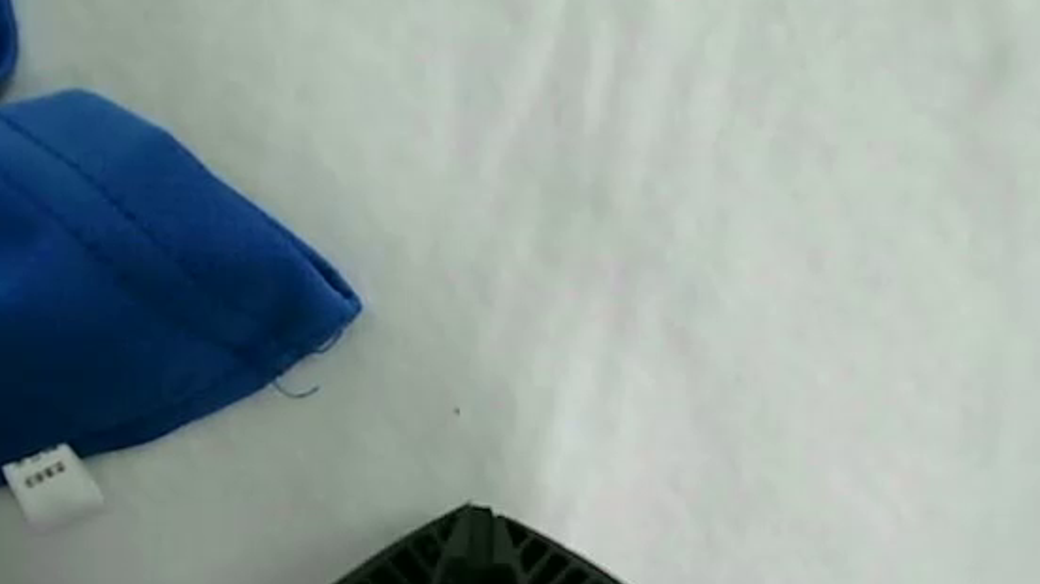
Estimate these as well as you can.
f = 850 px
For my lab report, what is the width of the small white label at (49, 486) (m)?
0.014
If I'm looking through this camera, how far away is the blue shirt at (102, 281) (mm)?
108
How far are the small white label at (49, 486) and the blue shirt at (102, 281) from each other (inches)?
2.0
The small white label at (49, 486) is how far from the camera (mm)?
141
